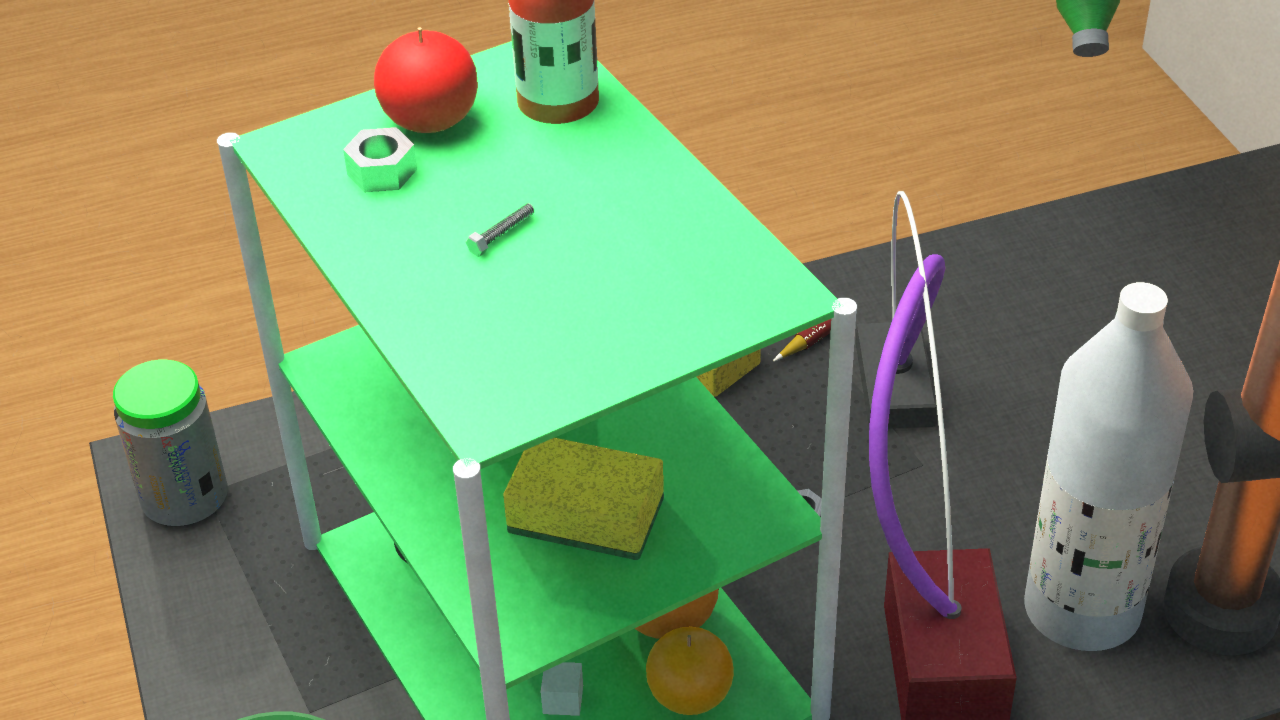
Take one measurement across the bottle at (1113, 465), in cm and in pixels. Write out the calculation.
Actual size ≈ 8.6 cm
Edge pixels: (1048, 455), (1174, 476)
Size in the image = sqrt((1174 - 1048)^2 + (476 - 455)^2) = 128 px
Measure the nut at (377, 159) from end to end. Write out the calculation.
Actual size ≈ 4.3 cm
Edge pixels: (345, 162), (414, 156)
Size in the image = sqrt((414 - 345)^2 + (162 - 156)^2) = 69 px
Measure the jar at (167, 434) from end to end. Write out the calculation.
Actual size ≈ 13.4 cm
Edge pixels: (147, 362), (193, 522)
Size in the image = sqrt((193 - 147)^2 + (522 - 362)^2) = 166 px
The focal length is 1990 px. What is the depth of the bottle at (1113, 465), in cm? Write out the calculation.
Distance from the camera = focal length * actual size / size in the image = 1990 * 8.6 / 128 = 133.7 cm
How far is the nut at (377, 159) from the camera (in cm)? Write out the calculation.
Distance from the camera = focal length * actual size / size in the image = 1990 * 4.3 / 69 = 124.0 cm
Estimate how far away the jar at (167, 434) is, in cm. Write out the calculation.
Distance from the camera = focal length * actual size / size in the image = 1990 * 13.4 / 166 = 160.6 cm
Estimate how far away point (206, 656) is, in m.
1.492
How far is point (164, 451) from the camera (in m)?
1.522
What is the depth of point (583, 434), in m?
1.367
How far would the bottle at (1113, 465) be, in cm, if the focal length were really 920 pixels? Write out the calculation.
Distance from the camera = focal length * actual size / size in the image = 920 * 8.6 / 128 = 61.8 cm
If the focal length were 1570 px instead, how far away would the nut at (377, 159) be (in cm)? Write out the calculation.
Distance from the camera = focal length * actual size / size in the image = 1570 * 4.3 / 69 = 97.8 cm
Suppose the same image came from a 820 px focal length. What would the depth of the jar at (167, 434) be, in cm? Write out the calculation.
Distance from the camera = focal length * actual size / size in the image = 820 * 13.4 / 166 = 66.2 cm
